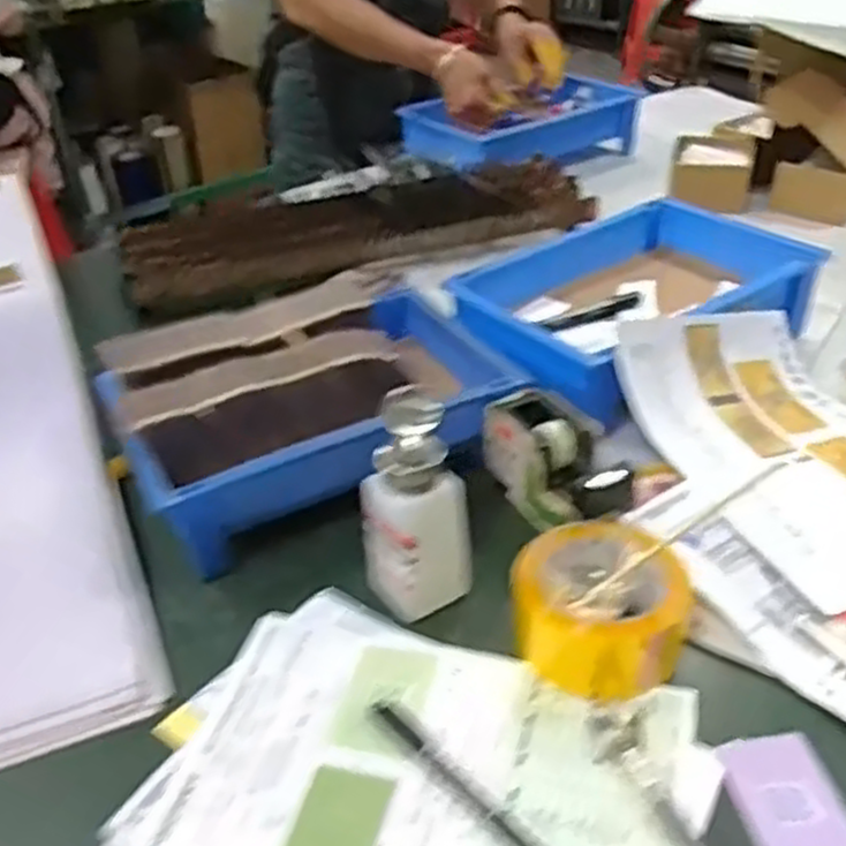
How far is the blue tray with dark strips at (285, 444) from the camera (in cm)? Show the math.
Edge pixels: (133, 483), (456, 317)
Physical size ≈ 30.0 cm
Size in the image = √((456 − 133)² + (483 − 317)²) = 363 px
Focal length ≈ 880 px
Distance from the camera = focal length × physical size ÷ size in the image = 880 × 30.0 ÷ 363 = 72.7 cm
